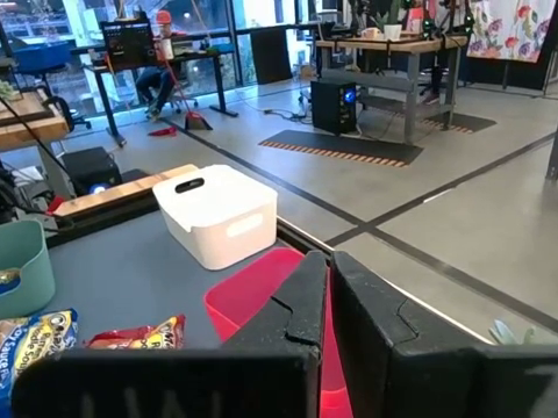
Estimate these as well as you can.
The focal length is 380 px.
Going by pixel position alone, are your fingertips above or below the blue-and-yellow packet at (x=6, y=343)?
above
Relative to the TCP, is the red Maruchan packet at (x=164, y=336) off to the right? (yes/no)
no
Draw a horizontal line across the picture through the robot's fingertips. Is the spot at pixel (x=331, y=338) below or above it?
below
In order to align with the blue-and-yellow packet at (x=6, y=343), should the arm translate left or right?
left
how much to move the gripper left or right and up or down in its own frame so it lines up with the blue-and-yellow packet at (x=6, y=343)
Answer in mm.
left: 319 millimetres, then down: 219 millimetres
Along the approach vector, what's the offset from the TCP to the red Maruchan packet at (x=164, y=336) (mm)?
230 millimetres
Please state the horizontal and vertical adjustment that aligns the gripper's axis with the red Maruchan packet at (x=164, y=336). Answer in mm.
left: 151 millimetres, then down: 213 millimetres
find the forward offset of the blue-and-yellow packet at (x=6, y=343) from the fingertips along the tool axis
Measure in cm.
22.4 centimetres
